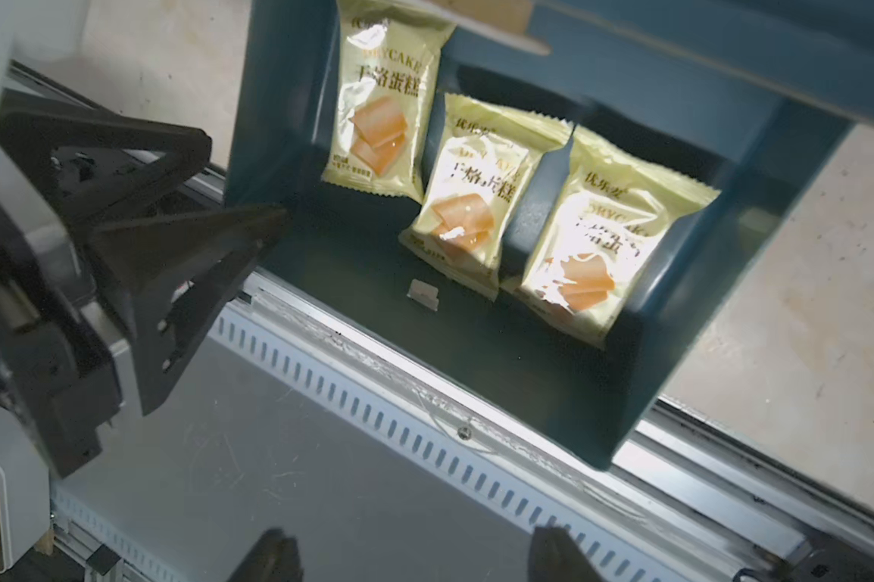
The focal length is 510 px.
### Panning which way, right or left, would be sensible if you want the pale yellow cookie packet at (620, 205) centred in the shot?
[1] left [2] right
2

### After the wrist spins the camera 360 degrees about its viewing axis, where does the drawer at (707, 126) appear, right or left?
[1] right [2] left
1

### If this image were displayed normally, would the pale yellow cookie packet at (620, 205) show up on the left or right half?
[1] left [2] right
2

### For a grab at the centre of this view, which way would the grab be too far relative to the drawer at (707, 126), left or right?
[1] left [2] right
1

